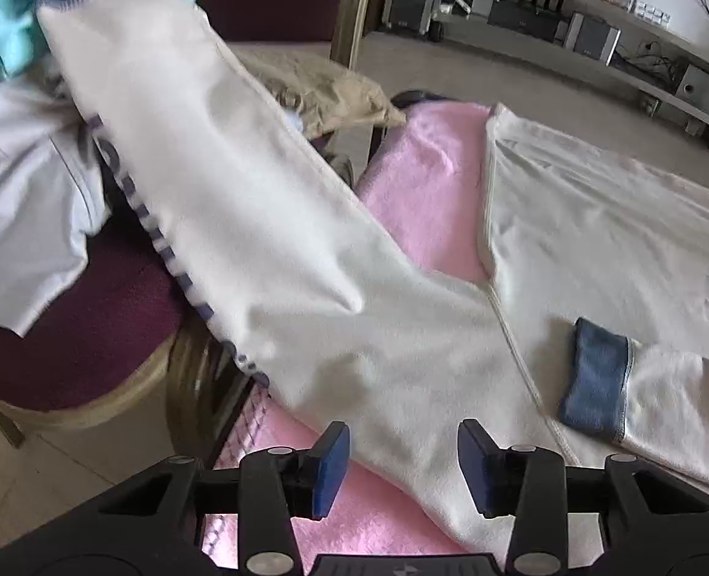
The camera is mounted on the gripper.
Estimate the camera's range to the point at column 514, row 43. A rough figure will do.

about 195cm

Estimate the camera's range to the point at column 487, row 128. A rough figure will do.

about 49cm

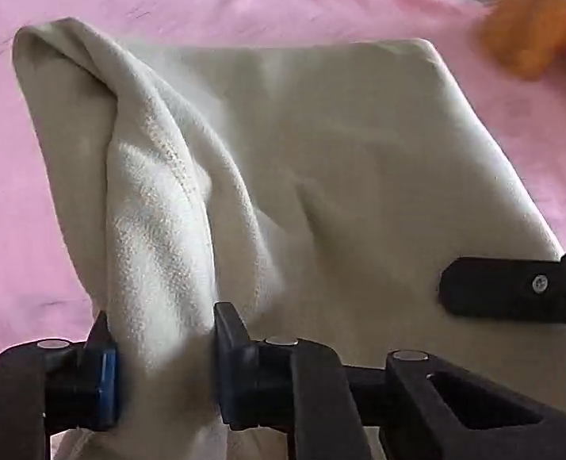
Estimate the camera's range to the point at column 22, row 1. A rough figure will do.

about 42cm

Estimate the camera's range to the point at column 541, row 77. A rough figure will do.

about 59cm

